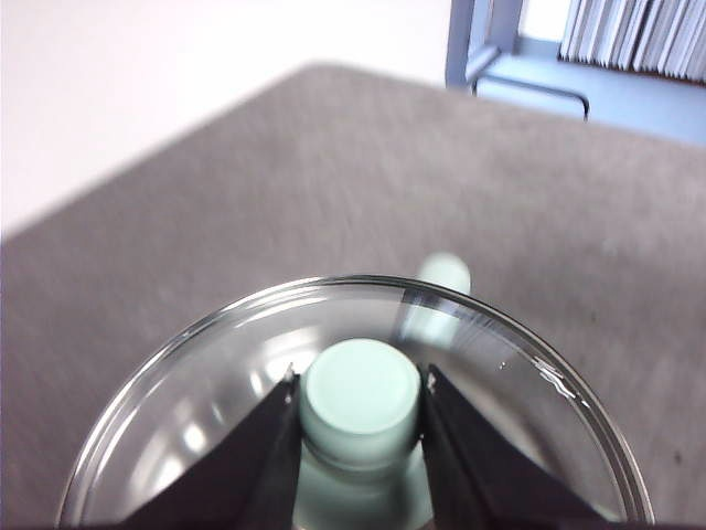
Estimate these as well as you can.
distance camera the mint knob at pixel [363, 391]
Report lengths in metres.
Around 0.113 metres.

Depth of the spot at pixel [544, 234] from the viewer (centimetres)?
Around 51.0 centimetres.

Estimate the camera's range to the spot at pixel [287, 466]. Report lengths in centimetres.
Around 10.3 centimetres.

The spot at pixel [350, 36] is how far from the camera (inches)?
Around 36.3 inches.

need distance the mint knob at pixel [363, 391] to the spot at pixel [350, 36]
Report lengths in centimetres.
Around 92.6 centimetres.

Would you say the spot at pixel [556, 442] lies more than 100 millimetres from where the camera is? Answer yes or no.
Yes.

